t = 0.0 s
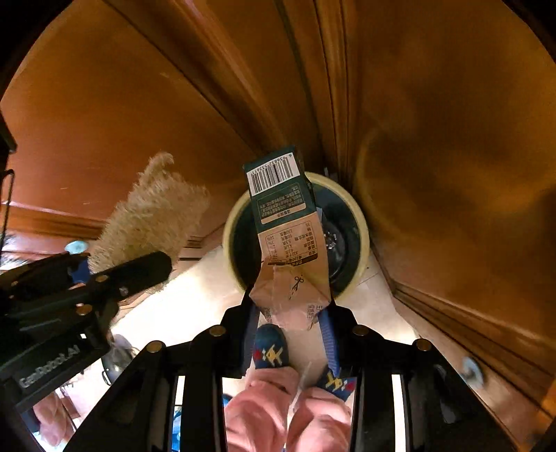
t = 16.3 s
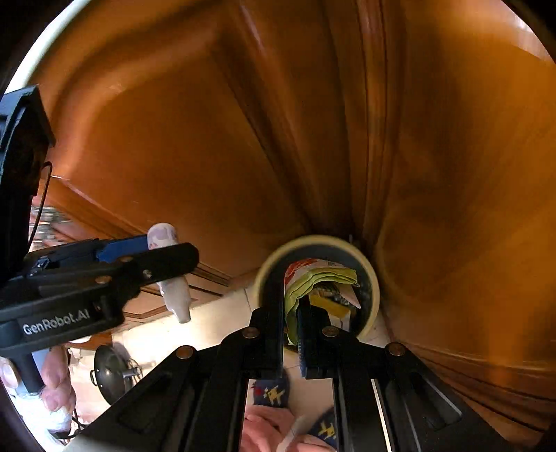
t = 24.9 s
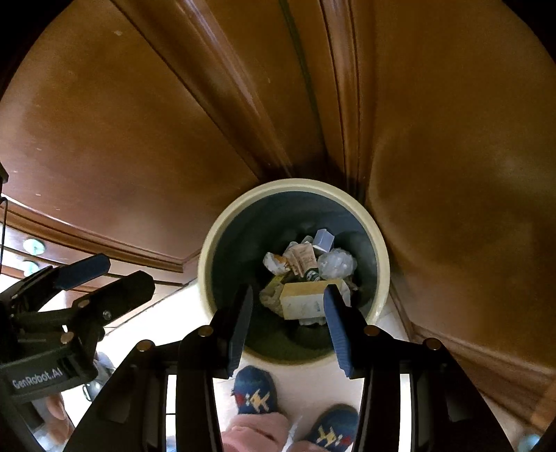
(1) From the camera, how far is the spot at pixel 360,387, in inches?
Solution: 14.0 inches.
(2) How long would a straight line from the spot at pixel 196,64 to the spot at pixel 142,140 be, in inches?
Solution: 3.9 inches.
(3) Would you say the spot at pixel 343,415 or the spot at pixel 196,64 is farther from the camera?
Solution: The spot at pixel 343,415.
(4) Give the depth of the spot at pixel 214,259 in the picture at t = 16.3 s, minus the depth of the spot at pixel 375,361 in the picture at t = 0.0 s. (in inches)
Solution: 16.8 inches.
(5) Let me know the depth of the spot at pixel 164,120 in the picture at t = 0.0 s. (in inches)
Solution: 7.6 inches.
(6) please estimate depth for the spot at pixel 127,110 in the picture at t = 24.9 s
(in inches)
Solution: 5.3 inches.
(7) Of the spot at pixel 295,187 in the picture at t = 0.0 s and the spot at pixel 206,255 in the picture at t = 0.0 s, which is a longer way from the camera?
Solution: The spot at pixel 206,255 in the picture at t = 0.0 s.
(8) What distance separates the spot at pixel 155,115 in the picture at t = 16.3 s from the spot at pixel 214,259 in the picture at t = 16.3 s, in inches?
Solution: 14.4 inches.
